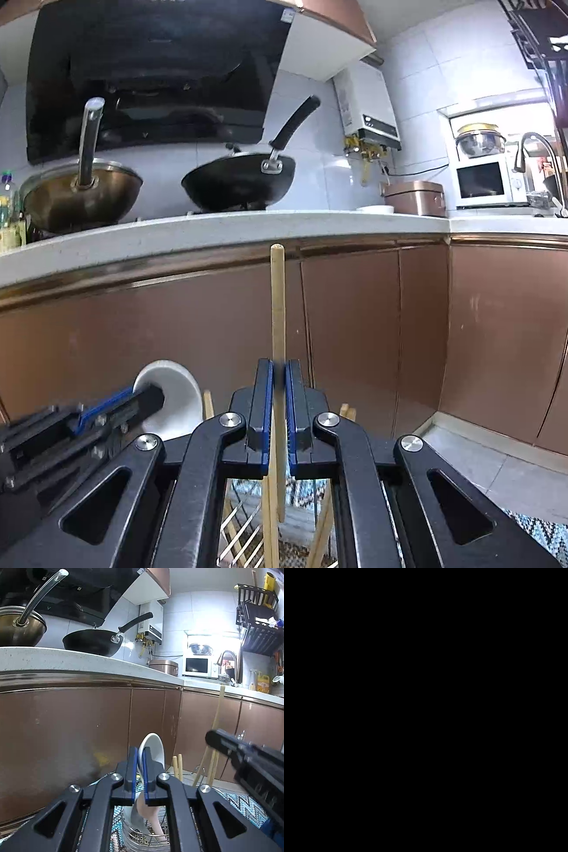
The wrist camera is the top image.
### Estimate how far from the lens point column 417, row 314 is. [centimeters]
67.9 cm

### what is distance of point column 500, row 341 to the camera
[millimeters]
633 mm

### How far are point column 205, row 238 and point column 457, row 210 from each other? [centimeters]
134.5 cm

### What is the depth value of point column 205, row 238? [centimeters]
36.9 cm

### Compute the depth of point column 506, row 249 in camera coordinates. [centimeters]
59.2 cm

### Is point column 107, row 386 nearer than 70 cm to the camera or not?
yep

